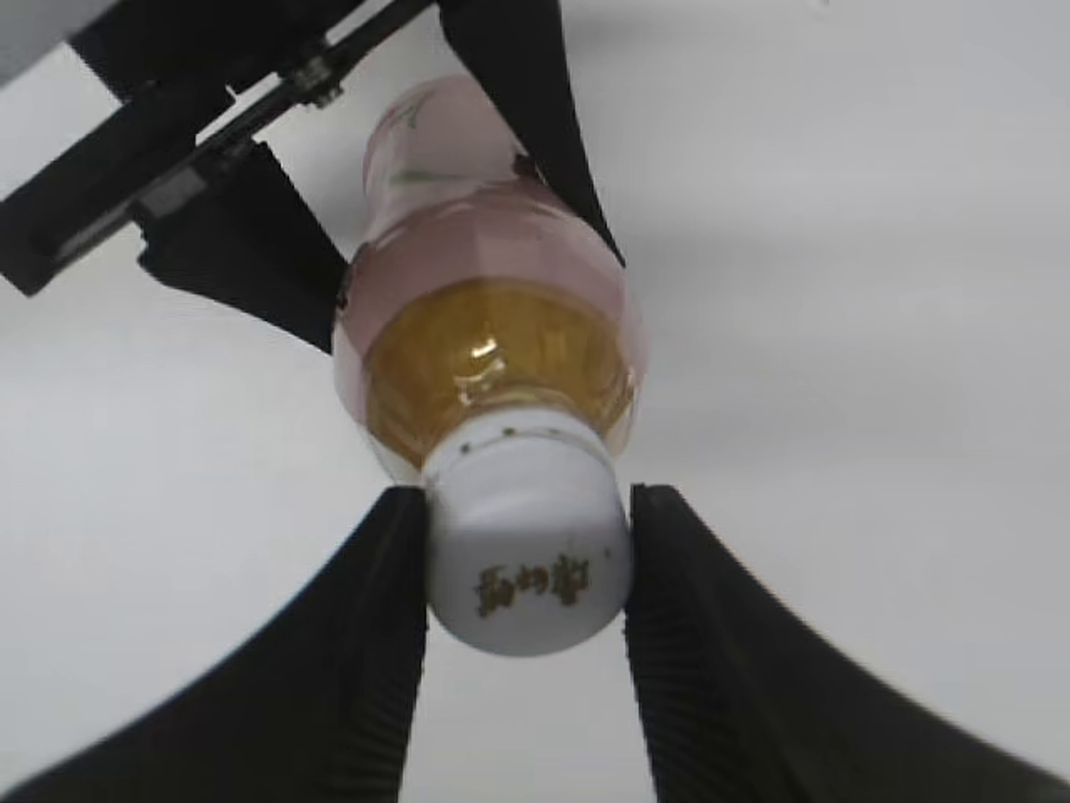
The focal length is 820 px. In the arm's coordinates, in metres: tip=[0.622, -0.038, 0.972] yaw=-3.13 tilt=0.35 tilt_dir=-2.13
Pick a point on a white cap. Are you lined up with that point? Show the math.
White cap: pixel (527, 561)
Spot straight below the gripper: (531, 543)
Gap right in the picture ~ -0.004 m
Gap up in the picture ~ 0.003 m
Picture right, in the arm's axes = (cos(yaw), sin(yaw)) = (cos(-3.13), sin(-3.13)) = (-1.000, -0.012)
Picture up, in the arm's axes = (-sin(yaw), cos(yaw)) = (0.012, -1.000)
Move = gap right * picture right + gap up * picture up = -0.004 * (-1.000, -0.012) + 0.003 * (0.012, -1.000) = (0.004, -0.003) m
Target = tip + move = (0.622, -0.038) + (0.004, -0.003) = (0.626, -0.041) m
Length of the move = sqrt(0.004**2 + (-0.003)**2) = 0.005 m
Lined up (within 0.02 m)? 0.005 < 0.02, so yes
